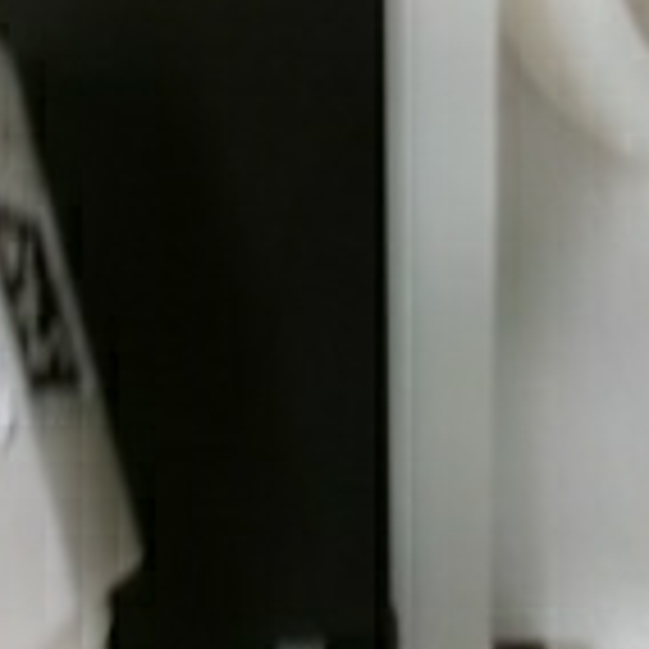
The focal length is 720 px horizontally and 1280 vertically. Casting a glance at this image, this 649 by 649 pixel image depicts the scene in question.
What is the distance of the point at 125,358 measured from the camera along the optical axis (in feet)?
0.476

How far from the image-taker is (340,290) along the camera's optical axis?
14.2cm

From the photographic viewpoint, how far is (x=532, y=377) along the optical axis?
0.335 feet

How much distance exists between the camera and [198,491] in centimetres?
14.3

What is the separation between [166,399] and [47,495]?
0.030m

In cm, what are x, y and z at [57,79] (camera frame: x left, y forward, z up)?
(5.2, 14.7, 2.7)

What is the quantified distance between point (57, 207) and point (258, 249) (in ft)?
0.130

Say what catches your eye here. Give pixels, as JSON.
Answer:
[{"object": "wall", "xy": [441, 217]}]

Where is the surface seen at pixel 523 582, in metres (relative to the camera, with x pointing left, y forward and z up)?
(-0.029, 0.103, -0.021)

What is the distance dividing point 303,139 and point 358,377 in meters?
0.029

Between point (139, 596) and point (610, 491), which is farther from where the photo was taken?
point (139, 596)

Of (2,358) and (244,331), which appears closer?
(2,358)

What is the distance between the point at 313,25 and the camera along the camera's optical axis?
14.4 cm

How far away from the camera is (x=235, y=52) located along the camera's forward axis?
0.475 ft

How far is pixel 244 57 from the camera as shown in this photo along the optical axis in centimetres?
14.5

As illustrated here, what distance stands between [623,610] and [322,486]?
5.9cm

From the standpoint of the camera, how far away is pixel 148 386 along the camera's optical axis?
0.475 ft
